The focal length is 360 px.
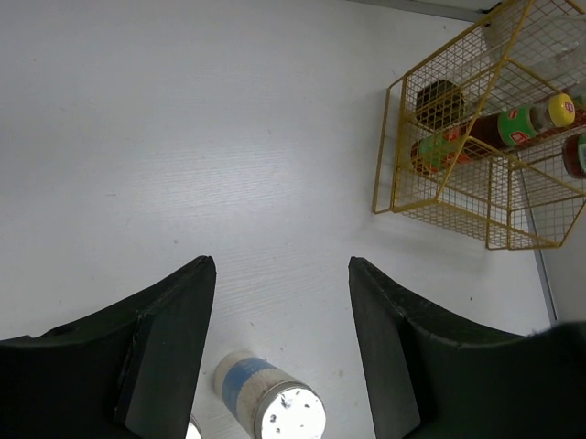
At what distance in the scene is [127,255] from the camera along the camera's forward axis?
37.7 cm

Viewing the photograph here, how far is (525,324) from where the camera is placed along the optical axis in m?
0.64

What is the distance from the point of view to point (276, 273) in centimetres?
44.7

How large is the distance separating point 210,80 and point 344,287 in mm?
320

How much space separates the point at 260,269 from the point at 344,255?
0.12 m

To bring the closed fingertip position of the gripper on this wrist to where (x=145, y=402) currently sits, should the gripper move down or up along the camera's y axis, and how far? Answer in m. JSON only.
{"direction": "down", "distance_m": 0.024}

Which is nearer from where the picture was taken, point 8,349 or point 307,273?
point 8,349

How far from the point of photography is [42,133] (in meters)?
0.36

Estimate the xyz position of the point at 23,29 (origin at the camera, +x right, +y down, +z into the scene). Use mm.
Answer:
(-277, -198, 361)

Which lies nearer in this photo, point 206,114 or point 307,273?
point 206,114

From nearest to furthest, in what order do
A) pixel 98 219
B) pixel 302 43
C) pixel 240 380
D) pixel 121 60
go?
pixel 240 380, pixel 98 219, pixel 121 60, pixel 302 43

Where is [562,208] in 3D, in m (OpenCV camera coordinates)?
(0.522, -0.032, 0.693)

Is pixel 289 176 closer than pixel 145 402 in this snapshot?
No

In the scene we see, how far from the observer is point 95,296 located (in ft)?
1.18

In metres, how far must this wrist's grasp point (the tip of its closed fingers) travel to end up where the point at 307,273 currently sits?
0.32

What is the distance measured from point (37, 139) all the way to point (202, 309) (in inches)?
13.33

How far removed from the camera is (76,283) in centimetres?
35.4

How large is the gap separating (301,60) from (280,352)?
396 mm

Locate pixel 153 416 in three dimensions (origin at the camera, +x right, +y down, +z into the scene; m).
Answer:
(-0.034, 0.046, 0.086)

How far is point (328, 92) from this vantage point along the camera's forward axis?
1.699 feet

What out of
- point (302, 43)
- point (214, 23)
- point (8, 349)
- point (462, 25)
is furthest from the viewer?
point (462, 25)

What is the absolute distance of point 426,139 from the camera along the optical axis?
499 millimetres

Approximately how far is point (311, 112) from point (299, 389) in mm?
362

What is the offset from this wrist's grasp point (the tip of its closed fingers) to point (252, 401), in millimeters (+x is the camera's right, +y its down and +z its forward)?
(-30, 130, 145)

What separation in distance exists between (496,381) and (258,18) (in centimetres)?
53.7

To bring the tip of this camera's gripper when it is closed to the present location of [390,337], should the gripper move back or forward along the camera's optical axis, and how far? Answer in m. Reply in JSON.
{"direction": "back", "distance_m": 0.065}

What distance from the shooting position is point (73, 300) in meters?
0.35
